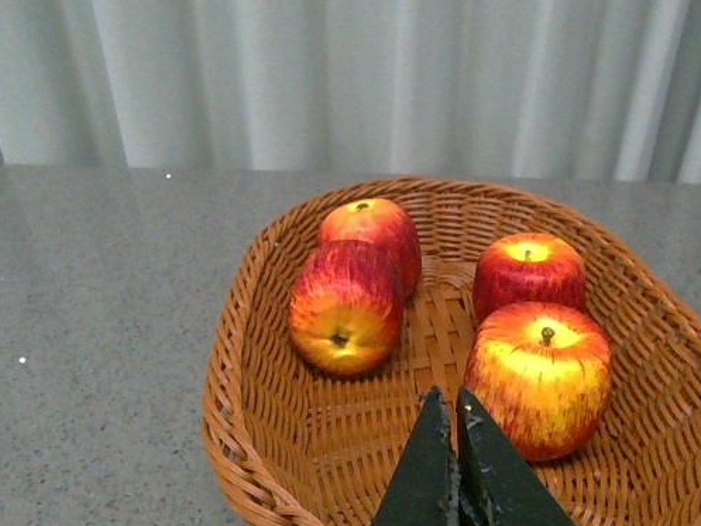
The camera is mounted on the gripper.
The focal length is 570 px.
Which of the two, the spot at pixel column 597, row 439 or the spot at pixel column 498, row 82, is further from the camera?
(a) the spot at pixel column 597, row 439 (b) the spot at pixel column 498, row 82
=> b
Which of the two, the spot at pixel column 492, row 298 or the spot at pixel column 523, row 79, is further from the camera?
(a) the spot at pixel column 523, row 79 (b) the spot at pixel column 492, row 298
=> a
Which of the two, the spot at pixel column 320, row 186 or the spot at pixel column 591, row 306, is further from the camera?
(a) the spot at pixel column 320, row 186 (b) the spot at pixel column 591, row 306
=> a
